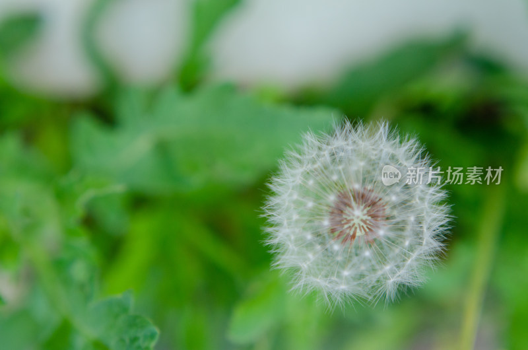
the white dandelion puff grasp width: 4 centimeters
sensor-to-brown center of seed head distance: 16 centimeters
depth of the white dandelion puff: 16 centimeters
